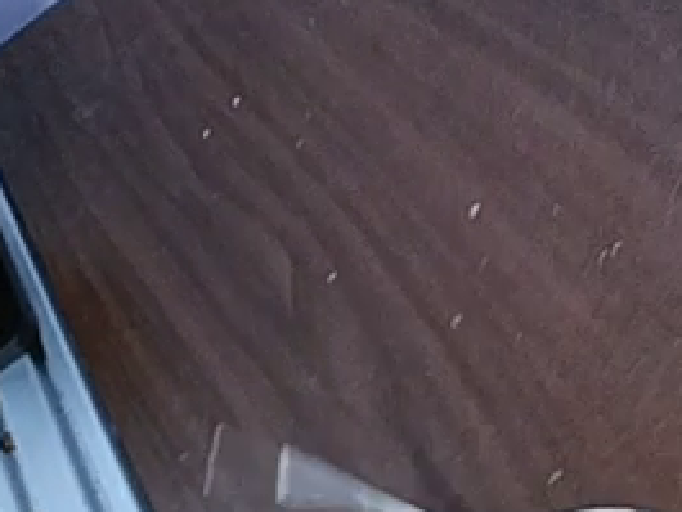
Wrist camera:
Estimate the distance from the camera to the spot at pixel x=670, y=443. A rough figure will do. 264mm
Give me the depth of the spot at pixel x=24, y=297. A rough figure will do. 387mm
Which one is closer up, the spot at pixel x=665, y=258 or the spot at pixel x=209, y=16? the spot at pixel x=665, y=258
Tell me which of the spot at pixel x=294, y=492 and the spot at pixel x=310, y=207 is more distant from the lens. the spot at pixel x=310, y=207
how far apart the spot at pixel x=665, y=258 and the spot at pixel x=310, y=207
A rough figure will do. 146mm
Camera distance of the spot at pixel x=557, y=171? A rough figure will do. 335mm
